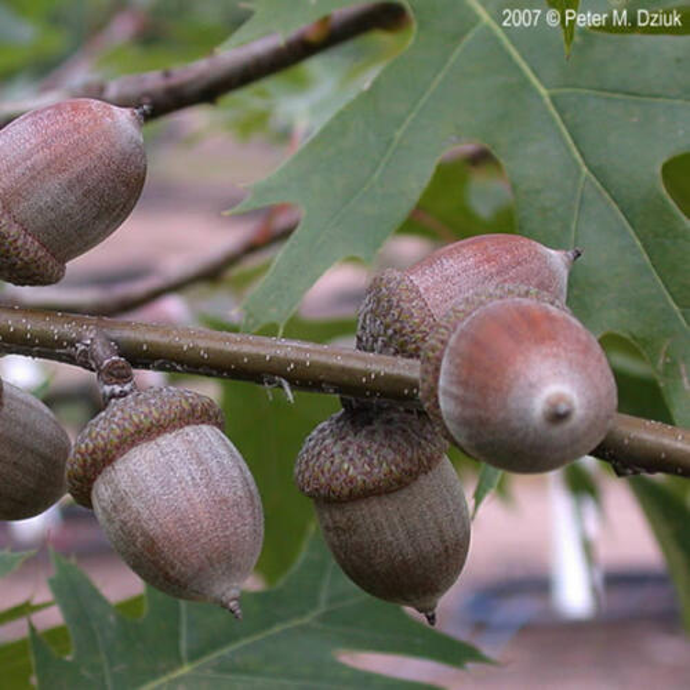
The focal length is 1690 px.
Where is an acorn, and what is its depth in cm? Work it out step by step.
Location: (170, 493)
Edges: (112, 402), (239, 617)
Size in pixels = √((239 − 112)² + (617 − 402)²) = 250 px
True size ≈ 2.6 cm
Distance from the camera = focal length × true size ÷ size in pixels = 1690 × 2.6 ÷ 250 = 17.6 cm
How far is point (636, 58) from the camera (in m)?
0.229
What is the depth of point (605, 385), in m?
0.158
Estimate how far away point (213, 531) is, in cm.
17.3
